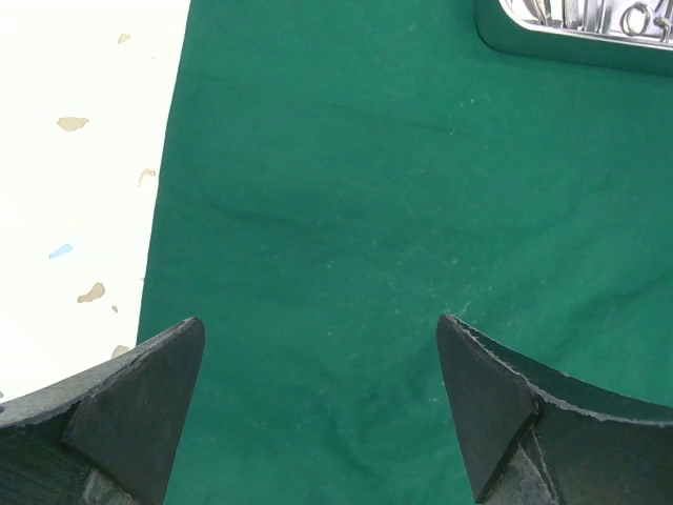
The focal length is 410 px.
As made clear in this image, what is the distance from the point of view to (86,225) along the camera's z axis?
0.27m

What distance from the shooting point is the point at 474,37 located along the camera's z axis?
0.32 m

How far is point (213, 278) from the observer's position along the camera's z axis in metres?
0.28

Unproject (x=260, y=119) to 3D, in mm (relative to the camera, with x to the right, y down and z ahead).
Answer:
(-58, -95, 284)

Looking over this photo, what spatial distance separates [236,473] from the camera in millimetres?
272

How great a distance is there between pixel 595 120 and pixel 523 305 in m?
0.17

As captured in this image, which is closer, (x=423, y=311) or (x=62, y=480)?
(x=62, y=480)

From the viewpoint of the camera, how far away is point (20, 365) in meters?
0.26

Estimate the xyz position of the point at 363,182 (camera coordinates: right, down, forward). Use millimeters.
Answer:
(14, -53, 296)

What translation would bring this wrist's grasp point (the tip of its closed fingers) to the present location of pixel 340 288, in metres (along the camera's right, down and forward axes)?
(0.006, -0.001, 0.144)

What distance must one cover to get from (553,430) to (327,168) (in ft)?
0.80

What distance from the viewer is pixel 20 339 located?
25.8 cm

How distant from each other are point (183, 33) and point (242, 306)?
0.19m

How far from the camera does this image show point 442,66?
1.023 feet

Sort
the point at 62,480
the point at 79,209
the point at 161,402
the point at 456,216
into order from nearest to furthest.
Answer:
the point at 62,480
the point at 161,402
the point at 79,209
the point at 456,216

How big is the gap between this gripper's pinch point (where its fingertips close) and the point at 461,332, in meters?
0.05

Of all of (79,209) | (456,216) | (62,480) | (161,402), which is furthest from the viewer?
(456,216)

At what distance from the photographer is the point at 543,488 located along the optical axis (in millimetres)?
74

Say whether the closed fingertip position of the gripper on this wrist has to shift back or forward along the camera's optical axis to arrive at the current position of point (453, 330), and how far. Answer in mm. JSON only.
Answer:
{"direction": "back", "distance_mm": 19}

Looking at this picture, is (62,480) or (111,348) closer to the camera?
(62,480)

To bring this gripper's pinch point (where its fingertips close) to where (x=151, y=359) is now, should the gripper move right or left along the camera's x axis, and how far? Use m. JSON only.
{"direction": "left", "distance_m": 0.042}

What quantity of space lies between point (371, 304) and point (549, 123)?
20.4 cm

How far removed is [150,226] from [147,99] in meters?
0.09

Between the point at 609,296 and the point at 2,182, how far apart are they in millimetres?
443

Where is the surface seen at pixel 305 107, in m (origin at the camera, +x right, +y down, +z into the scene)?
(-0.027, -0.105, 0.291)

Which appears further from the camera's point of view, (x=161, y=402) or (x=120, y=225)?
(x=120, y=225)

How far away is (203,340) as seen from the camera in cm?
15.0
